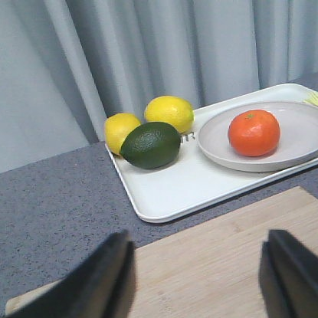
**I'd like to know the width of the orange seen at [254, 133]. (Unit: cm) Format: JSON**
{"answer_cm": 6.9}

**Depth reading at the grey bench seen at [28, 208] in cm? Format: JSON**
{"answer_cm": 51.4}

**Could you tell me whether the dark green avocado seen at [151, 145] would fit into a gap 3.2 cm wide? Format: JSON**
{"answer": false}

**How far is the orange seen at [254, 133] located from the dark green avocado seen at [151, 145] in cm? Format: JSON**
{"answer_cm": 13.9}

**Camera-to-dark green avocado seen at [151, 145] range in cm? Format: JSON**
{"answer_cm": 50.9}

